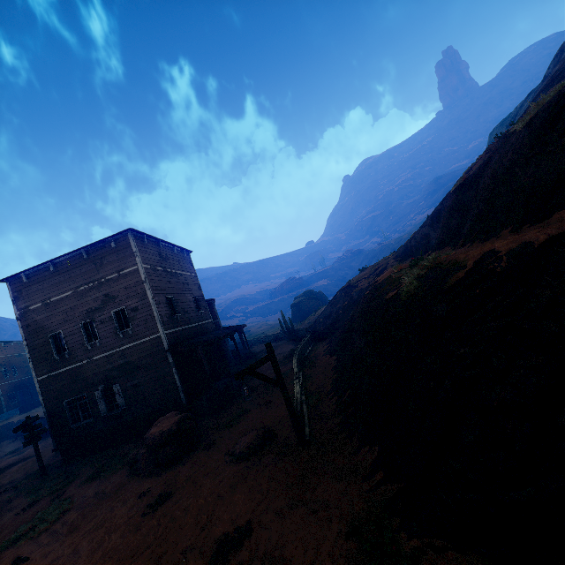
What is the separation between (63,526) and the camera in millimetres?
8891

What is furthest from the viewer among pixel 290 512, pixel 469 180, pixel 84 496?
pixel 469 180

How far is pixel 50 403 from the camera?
629 inches

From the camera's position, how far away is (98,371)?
15797mm

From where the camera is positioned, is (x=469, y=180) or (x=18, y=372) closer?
(x=469, y=180)

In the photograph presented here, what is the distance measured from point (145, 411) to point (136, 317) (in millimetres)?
5181

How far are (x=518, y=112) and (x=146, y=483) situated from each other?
60887mm

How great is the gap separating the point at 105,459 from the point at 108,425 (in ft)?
6.90

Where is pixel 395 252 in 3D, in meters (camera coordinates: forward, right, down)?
(27.94, 11.13, -2.92)

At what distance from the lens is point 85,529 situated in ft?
27.1

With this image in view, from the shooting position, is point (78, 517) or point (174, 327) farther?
point (174, 327)

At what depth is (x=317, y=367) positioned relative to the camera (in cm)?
1568

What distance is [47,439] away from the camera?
85.0ft

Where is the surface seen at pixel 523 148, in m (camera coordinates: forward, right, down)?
(7.30, 6.21, -3.45)

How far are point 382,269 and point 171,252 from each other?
1845 cm

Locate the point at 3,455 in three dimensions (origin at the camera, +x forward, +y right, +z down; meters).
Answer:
(26.03, -25.67, 15.98)

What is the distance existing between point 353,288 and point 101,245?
21.3 metres

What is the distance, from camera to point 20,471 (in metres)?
17.8

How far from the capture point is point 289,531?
5.27 meters

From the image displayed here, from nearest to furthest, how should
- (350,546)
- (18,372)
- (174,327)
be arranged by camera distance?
1. (350,546)
2. (174,327)
3. (18,372)

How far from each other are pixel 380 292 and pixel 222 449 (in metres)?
8.00

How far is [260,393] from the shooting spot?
1548 centimetres

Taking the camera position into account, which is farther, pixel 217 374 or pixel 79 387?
pixel 217 374
